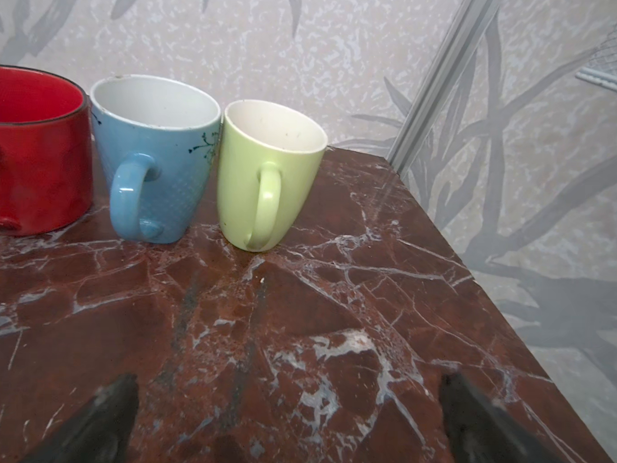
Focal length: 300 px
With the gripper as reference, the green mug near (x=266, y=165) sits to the left.
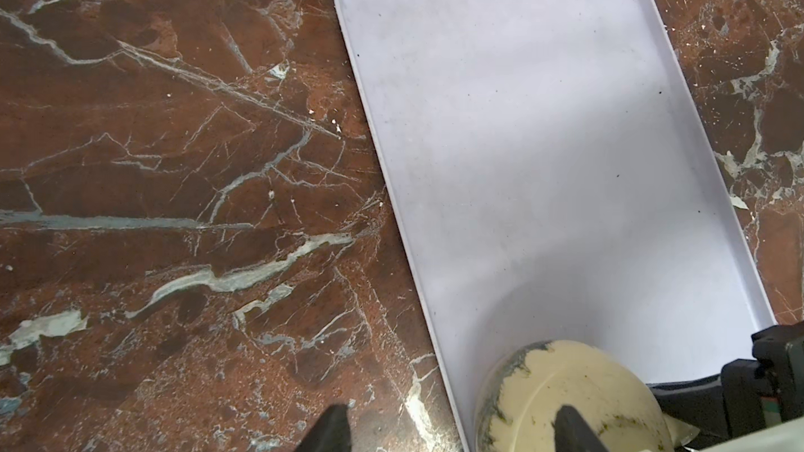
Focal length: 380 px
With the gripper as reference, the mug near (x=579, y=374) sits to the right.
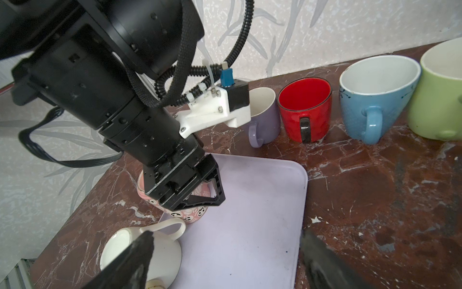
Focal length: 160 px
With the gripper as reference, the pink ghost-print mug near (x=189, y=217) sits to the left.
